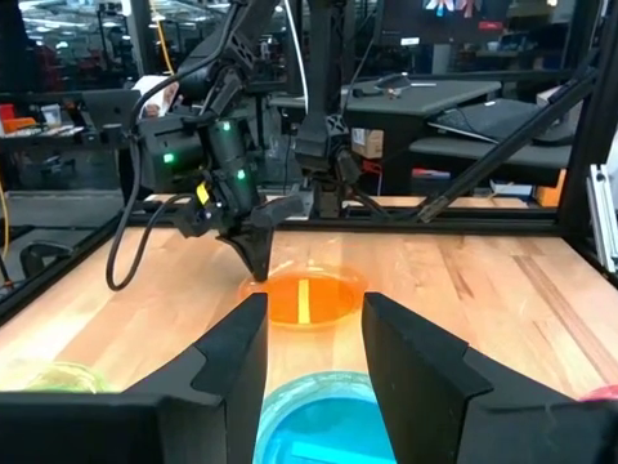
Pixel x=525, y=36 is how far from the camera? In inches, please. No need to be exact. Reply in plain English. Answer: The distance between the lens and pixel x=525, y=36 is 132 inches.
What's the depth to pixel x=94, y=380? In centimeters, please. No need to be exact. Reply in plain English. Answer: The z-distance from the camera to pixel x=94, y=380 is 38 centimeters.
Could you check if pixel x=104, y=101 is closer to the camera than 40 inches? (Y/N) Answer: N
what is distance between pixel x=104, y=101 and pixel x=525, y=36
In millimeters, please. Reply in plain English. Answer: The distance from pixel x=104, y=101 to pixel x=525, y=36 is 3131 millimeters.
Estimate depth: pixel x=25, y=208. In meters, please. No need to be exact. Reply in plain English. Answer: In camera coordinates, pixel x=25, y=208 has a depth of 3.21 meters.
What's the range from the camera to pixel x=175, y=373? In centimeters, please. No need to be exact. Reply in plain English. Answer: Measured from the camera, pixel x=175, y=373 is 6 centimeters away.
